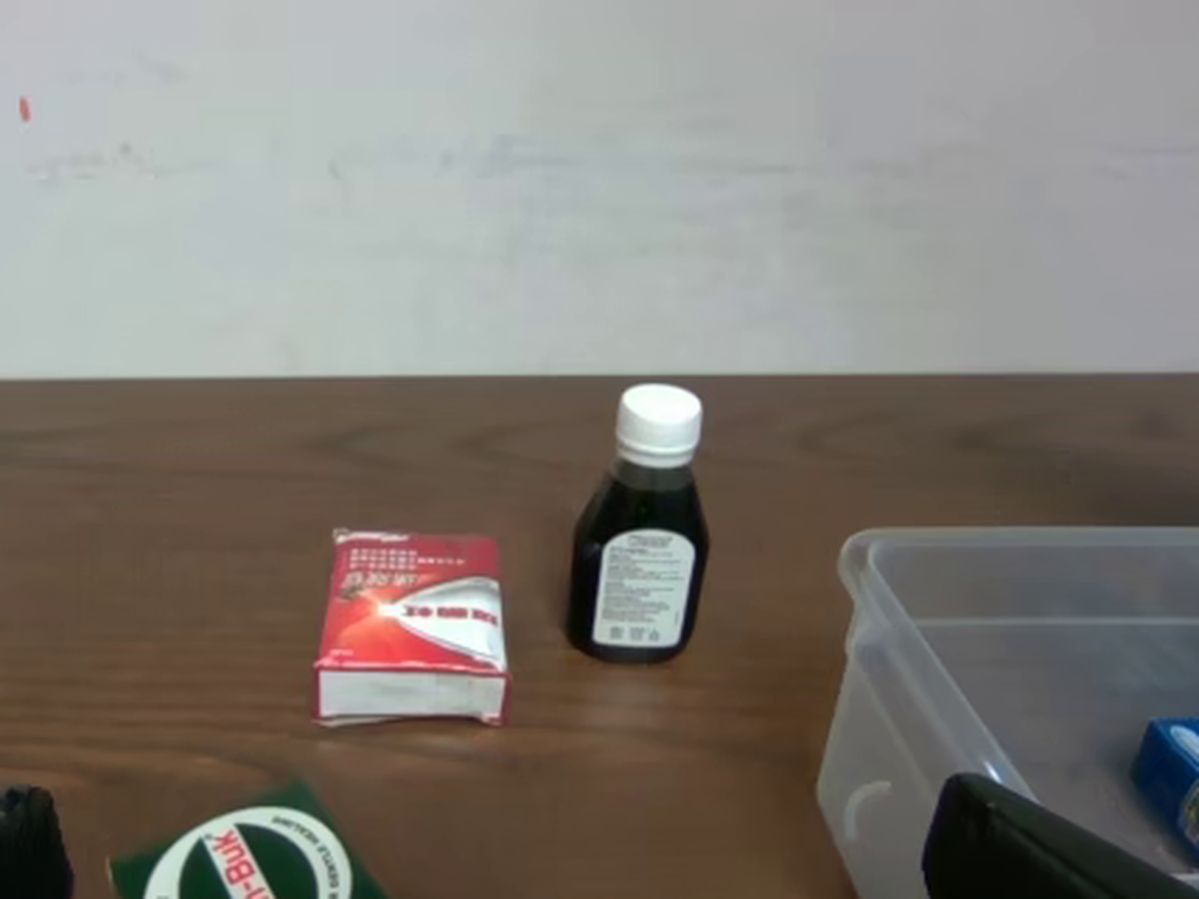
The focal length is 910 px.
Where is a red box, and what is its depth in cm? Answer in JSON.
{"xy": [416, 614], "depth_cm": 34.2}
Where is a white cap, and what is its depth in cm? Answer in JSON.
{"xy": [656, 410], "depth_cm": 32.6}
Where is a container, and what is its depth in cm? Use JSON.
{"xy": [1043, 634], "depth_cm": 28.7}
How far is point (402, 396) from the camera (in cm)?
58.6
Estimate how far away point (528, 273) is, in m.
0.58
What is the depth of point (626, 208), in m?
0.57
